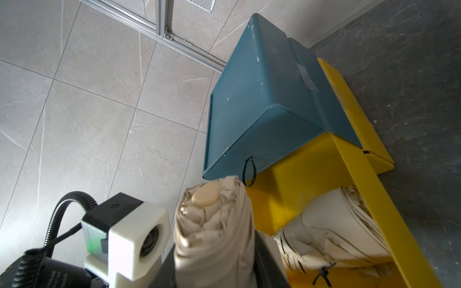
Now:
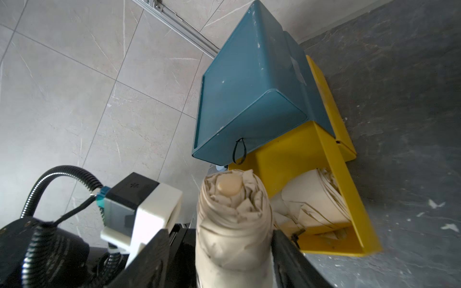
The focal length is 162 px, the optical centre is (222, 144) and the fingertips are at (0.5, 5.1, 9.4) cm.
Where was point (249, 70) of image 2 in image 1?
[250, 86]
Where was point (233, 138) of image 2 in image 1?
[242, 157]
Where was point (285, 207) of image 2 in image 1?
[307, 234]
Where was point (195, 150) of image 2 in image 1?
[205, 172]
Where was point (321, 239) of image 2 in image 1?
[359, 275]
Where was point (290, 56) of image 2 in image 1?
[297, 63]
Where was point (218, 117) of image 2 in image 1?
[225, 135]
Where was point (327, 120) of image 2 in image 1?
[349, 128]
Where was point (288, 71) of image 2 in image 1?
[294, 80]
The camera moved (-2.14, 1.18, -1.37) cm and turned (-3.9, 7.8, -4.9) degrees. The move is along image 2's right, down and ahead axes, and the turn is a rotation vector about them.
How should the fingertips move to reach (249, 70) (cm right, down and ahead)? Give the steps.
In image 1: (250, 86)
Lens distortion: small
With the camera's turn undone = (250, 86) rotated by (3.9, -7.8, 4.9) degrees = (233, 76)
Disparity in x = 233 - 249 = -16 px
Pixels from centre = 233 - 222 = 11 px
Depth = (focal length · move right - pixels from centre · move ahead) / disparity = (162 · (-2.14) - 11 · (-1.37)) / (-16) = (-346.68 - (-15.07)) / (-16) = -331.61 / (-16) = 20.7 cm
Right of the camera ≈ 3.5 cm
Down from the camera ≈ -8.9 cm
From the fingertips = (right, down, depth) - fingertips = (3.5, -8.9, 20.7) - (0.5, 5.1, 9.4) = (3.0, -14.0, 11.3) cm
Would the fingertips close on that exact spot? no
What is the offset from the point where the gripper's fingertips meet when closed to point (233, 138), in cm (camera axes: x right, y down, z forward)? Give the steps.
In image 1: (242, 157)
Lens distortion: small
With the camera's turn undone = (242, 157) rotated by (3.9, -7.8, 4.9) degrees = (219, 147)
Disparity in x = 219 - 233 = -14 px
Pixels from centre = 219 - 222 = -3 px
Depth = (focal length · move right - pixels from centre · move ahead) / disparity = (162 · (-2.14) - (-3) · (-1.37)) / (-14) = (-346.68 - 4.11) / (-14) = -350.79 / (-14) = 25.1 cm
Right of the camera ≈ 1.8 cm
Down from the camera ≈ -0.8 cm
From the fingertips = (right, down, depth) - fingertips = (1.8, -0.8, 25.1) - (0.5, 5.1, 9.4) = (1.3, -5.9, 15.7) cm
Would the fingertips close on that exact spot? no
